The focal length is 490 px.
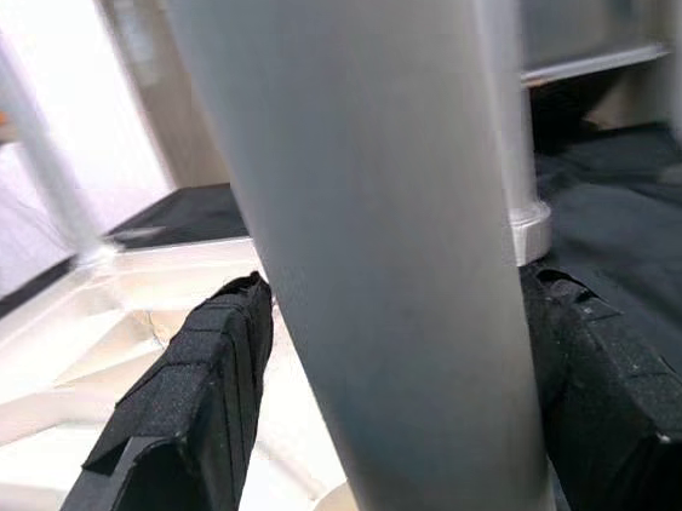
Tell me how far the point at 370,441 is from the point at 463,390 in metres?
0.016

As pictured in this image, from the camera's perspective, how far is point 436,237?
60 mm

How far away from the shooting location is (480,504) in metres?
0.074

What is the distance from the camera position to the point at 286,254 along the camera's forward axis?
6.5 cm

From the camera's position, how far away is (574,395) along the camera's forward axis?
0.071 meters

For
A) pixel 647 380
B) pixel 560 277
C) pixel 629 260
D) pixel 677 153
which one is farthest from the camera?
pixel 677 153

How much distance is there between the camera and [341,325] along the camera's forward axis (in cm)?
6.6

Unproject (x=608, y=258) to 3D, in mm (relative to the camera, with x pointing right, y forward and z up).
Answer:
(190, 346, -2)

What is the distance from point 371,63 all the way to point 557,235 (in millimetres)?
373

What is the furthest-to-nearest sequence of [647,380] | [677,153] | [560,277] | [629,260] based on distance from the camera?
[677,153], [629,260], [560,277], [647,380]

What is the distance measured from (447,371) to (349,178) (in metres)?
0.029

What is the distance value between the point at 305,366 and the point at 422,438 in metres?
0.019

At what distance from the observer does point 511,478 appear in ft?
0.244

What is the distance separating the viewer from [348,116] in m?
0.055

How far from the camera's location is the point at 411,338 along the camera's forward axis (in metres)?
0.064

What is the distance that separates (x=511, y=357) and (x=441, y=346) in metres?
0.011

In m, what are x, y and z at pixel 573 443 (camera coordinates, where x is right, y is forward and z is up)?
(0.034, 0.072, -0.028)

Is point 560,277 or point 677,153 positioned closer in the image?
point 560,277

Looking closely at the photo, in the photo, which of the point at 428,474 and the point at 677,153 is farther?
the point at 677,153

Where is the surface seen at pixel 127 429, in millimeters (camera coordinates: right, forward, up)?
(-26, 61, -21)

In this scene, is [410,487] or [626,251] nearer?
[410,487]

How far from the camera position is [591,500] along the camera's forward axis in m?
0.068

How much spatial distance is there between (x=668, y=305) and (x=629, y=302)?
20mm
